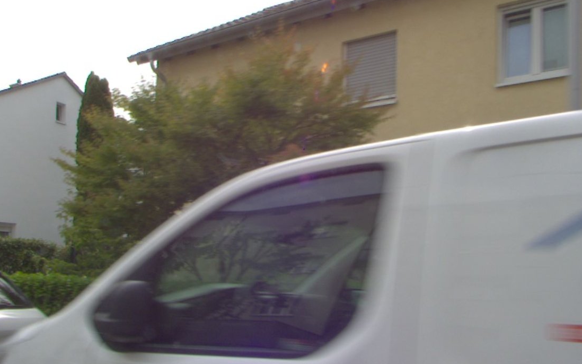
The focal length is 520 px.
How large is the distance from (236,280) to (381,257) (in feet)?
1.80

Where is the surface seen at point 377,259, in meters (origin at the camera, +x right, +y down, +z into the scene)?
(0.23, 0.20, 1.40)

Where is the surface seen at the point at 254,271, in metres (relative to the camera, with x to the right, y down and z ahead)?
(-0.12, 0.28, 1.68)

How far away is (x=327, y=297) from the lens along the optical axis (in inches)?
124

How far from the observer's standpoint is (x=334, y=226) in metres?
1.55

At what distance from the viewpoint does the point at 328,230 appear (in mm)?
1553

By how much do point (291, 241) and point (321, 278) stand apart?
5.36 feet

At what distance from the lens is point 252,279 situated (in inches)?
69.1

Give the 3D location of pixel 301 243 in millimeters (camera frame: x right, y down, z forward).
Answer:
(32, 177, 1543)

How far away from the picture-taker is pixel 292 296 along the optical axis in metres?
3.27

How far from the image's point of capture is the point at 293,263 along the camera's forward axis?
5.22 feet

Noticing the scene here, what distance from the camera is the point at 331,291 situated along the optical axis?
3199 millimetres

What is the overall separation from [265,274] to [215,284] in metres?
0.31

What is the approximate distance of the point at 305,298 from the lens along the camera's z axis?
325 cm

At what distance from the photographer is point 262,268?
1.61m
